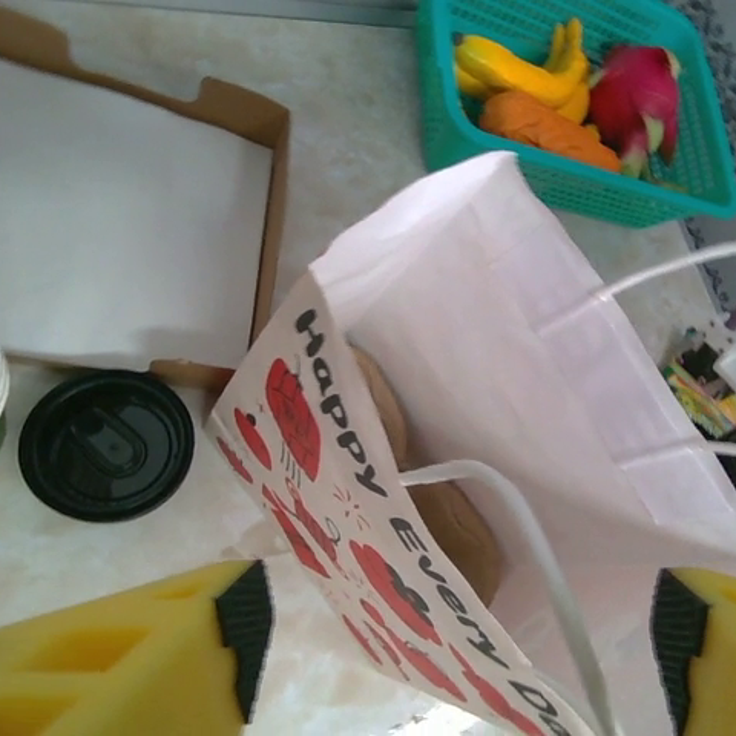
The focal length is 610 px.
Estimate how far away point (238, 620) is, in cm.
8.7
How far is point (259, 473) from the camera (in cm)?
35.0
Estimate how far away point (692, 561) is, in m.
0.281
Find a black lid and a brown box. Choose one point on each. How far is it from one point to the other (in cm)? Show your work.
Black lid: at (108, 440), depth: about 36.0 cm
Brown box: at (9, 34), depth: about 37.9 cm
Offset in the image plane: about 26.6 cm
Depth offset = 37.9 - 36.0 = 1.9 cm
Distance = sqrt(offset in the image plane^2 + depth offset^2) = sqrt(26.6^2 + 1.9^2) = 26.7 cm
